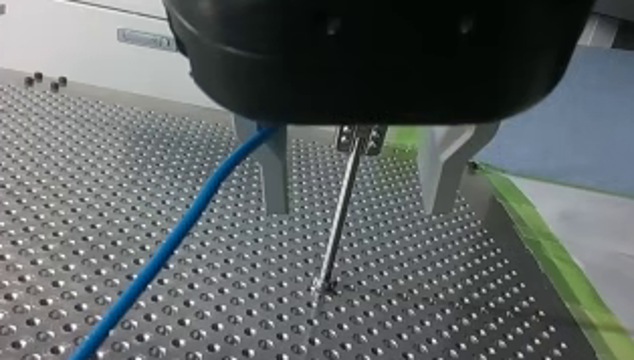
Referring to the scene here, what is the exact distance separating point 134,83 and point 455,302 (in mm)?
945

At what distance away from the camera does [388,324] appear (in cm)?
41.5

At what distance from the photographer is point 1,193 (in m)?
0.47

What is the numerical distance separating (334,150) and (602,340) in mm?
376

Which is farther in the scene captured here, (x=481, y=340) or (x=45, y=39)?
(x=45, y=39)

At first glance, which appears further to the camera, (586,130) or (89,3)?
(89,3)

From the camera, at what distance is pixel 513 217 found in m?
0.66

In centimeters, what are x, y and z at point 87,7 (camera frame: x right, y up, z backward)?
(-44.0, 33.2, -117.7)

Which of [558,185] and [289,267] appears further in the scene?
[558,185]

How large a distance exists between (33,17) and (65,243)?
0.91 m

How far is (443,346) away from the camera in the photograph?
1.318 feet

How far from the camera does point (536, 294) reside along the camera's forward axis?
501mm

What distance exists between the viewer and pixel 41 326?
0.34 meters

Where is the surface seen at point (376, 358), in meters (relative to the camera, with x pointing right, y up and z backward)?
(0.036, -0.109, -0.375)

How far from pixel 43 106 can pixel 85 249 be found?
31.1cm

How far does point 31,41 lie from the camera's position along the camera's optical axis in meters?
1.19

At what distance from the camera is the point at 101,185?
51.9cm
